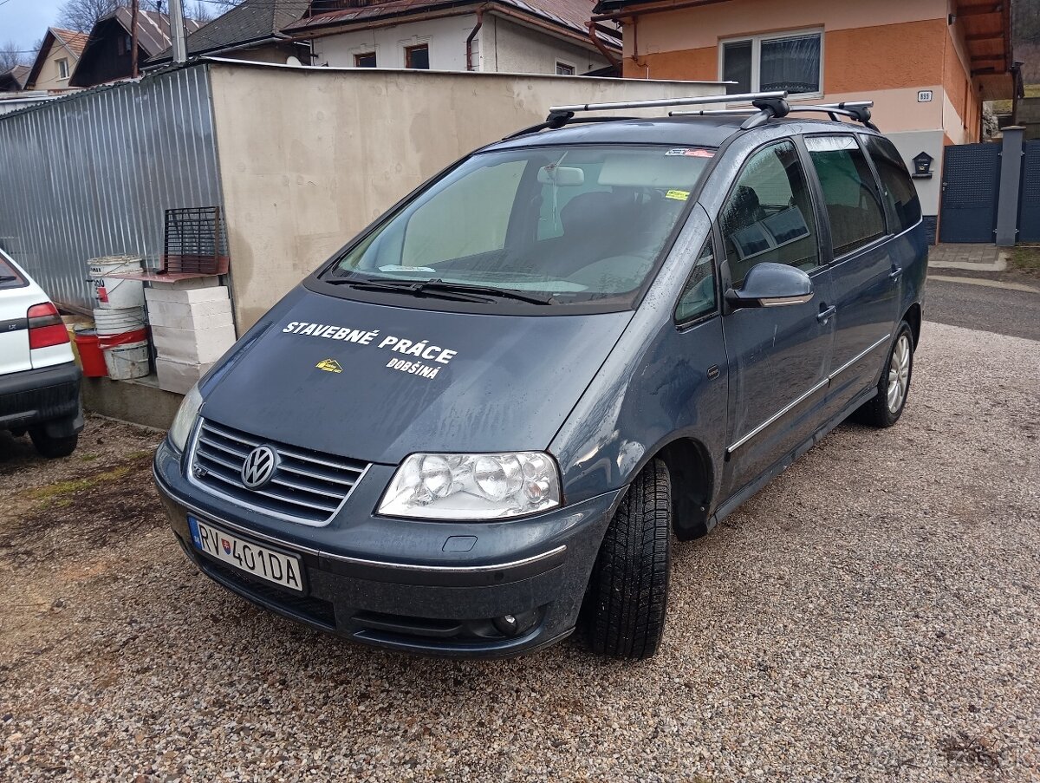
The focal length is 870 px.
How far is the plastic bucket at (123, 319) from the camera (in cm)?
598.0
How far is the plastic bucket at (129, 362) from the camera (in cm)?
599.2
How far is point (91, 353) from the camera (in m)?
6.094
